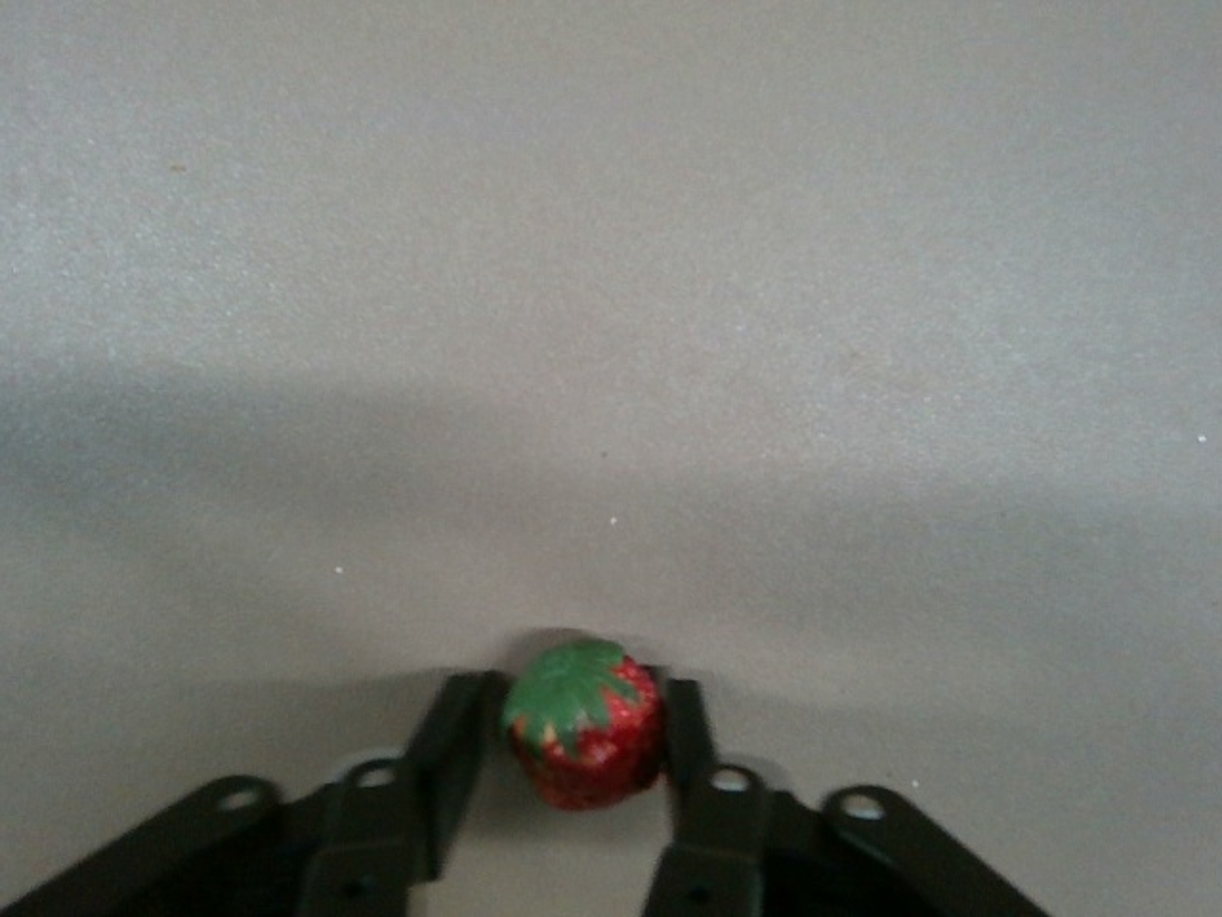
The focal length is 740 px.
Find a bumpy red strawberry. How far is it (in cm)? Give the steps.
Position in the image: (583, 717)
Edges: (553, 650), (622, 797)
Span in pixels = sqrt((622 - 553)^2 + (797 - 650)^2) = 162 px
Real span ≈ 3.0 cm
Distance = focal length * real span / span in pixels = 740 * 3.0 / 162 = 13.7 cm
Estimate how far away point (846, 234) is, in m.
0.156
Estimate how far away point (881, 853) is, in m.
0.098
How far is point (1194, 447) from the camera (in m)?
0.170
